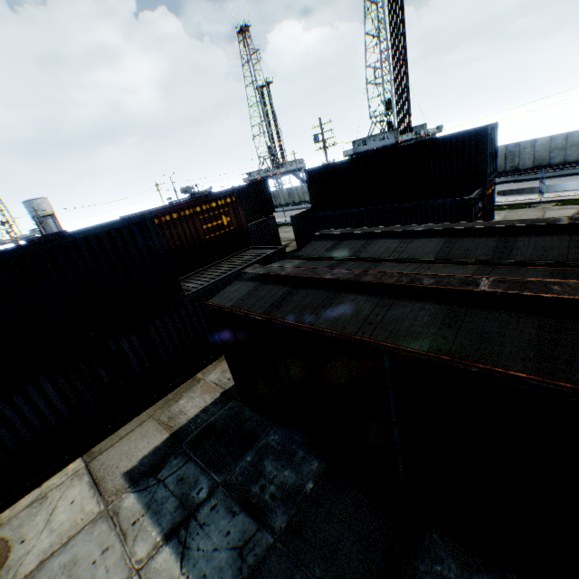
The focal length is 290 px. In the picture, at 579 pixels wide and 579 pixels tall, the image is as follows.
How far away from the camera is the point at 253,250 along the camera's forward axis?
1509 cm

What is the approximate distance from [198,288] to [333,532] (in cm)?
831

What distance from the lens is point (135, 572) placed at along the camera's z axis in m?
5.51

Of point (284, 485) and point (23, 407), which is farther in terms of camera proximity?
point (23, 407)

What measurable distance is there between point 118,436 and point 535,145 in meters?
41.9

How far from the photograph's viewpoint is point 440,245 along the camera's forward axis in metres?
7.32

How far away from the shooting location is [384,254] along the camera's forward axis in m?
7.88

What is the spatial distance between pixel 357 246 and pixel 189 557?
27.2ft

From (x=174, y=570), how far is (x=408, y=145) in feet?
67.4

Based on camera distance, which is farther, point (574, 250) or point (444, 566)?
point (574, 250)

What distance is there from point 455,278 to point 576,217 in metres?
3.79

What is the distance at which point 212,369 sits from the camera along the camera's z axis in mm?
11133

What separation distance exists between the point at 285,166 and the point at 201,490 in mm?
66902

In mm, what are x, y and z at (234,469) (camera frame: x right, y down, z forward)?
(-1322, 4359, 6992)

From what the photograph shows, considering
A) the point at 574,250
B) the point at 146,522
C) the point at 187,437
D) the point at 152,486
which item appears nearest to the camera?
the point at 574,250

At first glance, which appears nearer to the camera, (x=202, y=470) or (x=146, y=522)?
(x=146, y=522)

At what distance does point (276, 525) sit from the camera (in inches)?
224

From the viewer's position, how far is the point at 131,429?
360 inches

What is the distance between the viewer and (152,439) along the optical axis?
8539 mm

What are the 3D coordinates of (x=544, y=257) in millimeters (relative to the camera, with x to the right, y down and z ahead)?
(4955, -625, 5633)

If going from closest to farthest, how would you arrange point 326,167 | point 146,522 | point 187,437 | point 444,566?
point 444,566 → point 146,522 → point 187,437 → point 326,167

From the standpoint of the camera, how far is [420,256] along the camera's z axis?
7.19 meters

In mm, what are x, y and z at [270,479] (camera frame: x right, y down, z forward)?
(-442, 4307, 6578)
